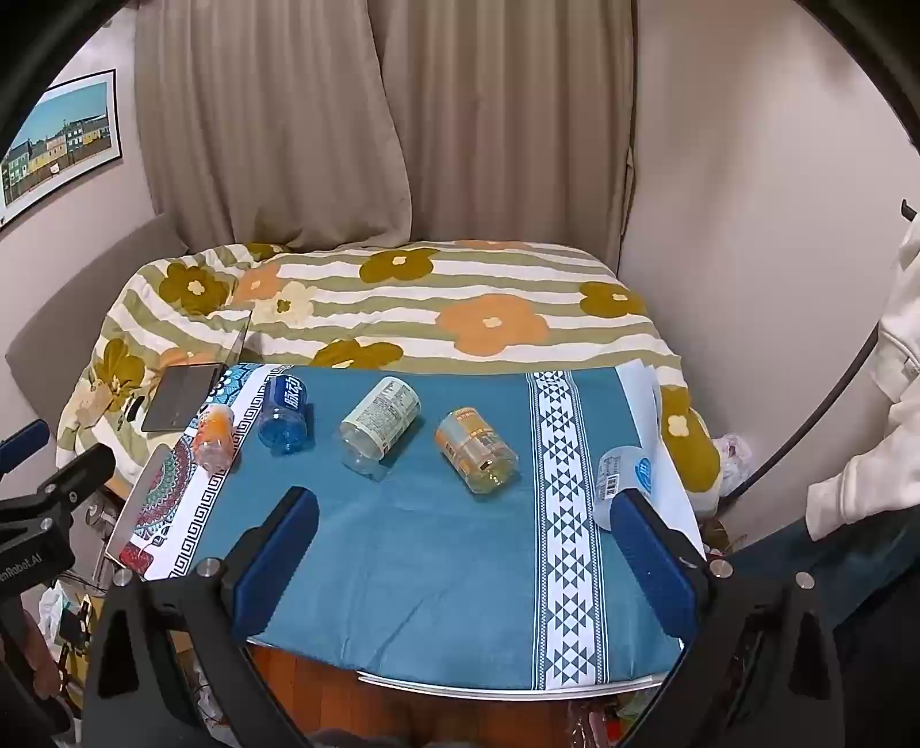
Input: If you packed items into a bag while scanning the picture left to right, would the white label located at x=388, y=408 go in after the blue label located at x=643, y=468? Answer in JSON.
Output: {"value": "no"}
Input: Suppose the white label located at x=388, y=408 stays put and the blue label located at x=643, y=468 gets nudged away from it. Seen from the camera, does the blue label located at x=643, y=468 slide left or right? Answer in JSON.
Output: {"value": "right"}
